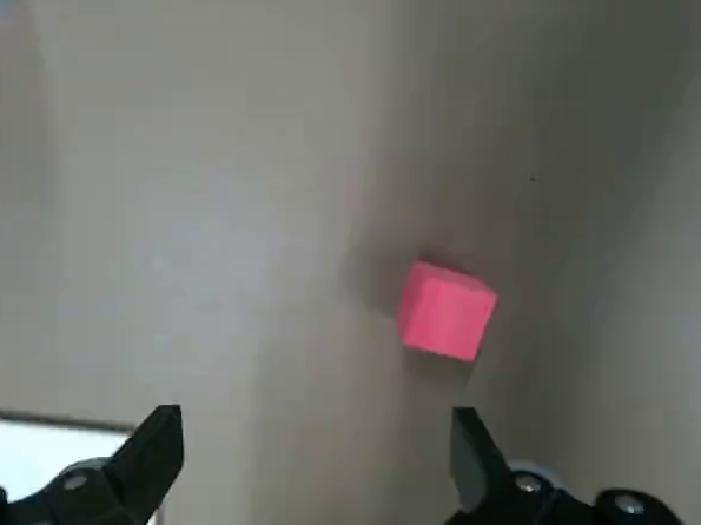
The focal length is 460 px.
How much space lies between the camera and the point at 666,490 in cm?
47.6

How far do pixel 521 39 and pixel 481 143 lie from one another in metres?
0.087

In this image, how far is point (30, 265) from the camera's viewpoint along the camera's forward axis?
408 millimetres

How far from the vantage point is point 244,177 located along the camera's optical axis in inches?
15.58

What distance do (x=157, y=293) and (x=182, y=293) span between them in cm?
2.3

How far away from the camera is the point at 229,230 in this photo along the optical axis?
406mm

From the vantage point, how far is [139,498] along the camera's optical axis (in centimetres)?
11.1

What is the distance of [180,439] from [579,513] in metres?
0.109

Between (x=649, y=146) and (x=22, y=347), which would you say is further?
(x=22, y=347)

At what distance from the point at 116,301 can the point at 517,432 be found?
0.409 m

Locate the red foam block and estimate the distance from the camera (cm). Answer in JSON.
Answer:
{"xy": [445, 311], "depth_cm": 35.8}

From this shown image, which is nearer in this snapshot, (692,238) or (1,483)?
(692,238)

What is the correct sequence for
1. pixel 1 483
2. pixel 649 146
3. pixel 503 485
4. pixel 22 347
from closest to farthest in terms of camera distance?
pixel 503 485, pixel 649 146, pixel 22 347, pixel 1 483

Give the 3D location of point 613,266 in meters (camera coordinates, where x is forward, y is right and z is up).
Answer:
(0.421, 0.241, -0.004)

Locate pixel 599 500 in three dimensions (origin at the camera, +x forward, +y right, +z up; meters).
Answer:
(0.093, 0.051, -0.049)

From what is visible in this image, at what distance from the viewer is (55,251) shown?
406 millimetres

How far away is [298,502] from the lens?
0.470m

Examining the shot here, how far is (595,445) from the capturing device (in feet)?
1.517
